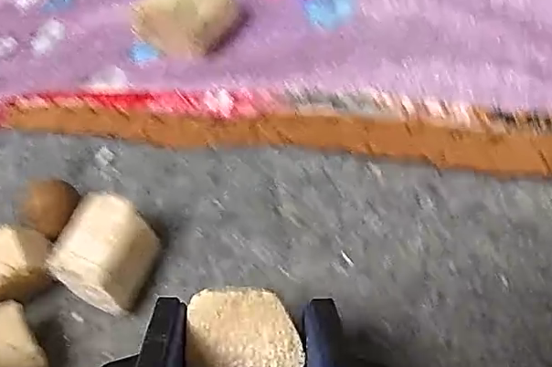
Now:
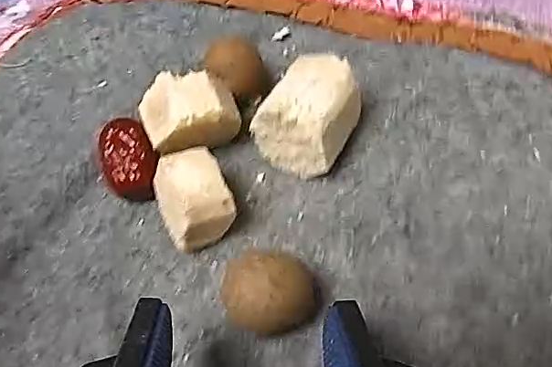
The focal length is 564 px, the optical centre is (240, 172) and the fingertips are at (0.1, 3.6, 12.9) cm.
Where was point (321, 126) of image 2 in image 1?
[100, 275]
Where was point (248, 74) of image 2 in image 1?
[61, 216]
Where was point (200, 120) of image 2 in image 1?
[11, 276]
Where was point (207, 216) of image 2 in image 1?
out of view
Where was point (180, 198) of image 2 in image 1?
out of view
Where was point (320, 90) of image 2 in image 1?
[95, 238]
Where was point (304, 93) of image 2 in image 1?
[81, 243]
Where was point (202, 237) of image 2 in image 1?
out of view
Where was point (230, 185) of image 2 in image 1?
[39, 336]
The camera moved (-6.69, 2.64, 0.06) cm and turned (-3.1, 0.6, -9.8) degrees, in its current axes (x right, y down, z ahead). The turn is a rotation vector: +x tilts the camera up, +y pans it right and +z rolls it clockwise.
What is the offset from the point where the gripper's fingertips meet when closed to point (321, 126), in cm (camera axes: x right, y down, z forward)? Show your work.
Match in image 1: (100, 275)
Lens distortion: small
Corrected for the turn = (100, 275) rotated by (3.1, -0.6, 9.8) degrees = (82, 219)
Shift in x = 82 - 321 = -239 px
Pixels from centre = 82 - 240 = -158 px
Depth = (focal length * move right - pixels from centre * move ahead) / shift = (564 * (-6.69) - (-158) * 0.06) / (-239) = (-3773.16 - (-9.48)) / (-239) = -3763.68 / (-239) = 15.7 cm
Right of the camera = (x - centre x) * depth / focal length = (321 - 240) * 15.7 / 564 = 2.3 cm
Down from the camera = (y - centre y) * depth / focal length = (126 - 172) * 15.7 / 564 = -1.3 cm
Offset = (right, down, depth) - fingertips = (2.3, -1.3, 15.7) - (0.1, 3.6, 12.9) = (2.2, -4.9, 2.8) cm
Between the fingers? no
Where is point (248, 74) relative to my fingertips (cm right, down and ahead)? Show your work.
Match in image 1: (61, 216)
Lens distortion: small
Corrected for the turn = (61, 216) rotated by (3.1, -0.6, 9.8) degrees = (52, 154)
Shift in x = 52 - 248 = -196 px
Pixels from centre = 52 - 240 = -188 px
Depth = (focal length * move right - pixels from centre * move ahead) / shift = (564 * (-6.69) - (-188) * 0.06) / (-196) = (-3773.16 - (-11.28)) / (-196) = -3761.88 / (-196) = 19.2 cm
Right of the camera = (x - centre x) * depth / focal length = (248 - 240) * 19.2 / 564 = 0.3 cm
Down from the camera = (y - centre y) * depth / focal length = (74 - 172) * 19.2 / 564 = -3.3 cm
Offset = (right, down, depth) - fingertips = (0.3, -3.3, 19.2) - (0.1, 3.6, 12.9) = (0.2, -6.9, 6.3) cm
Between the fingers? no
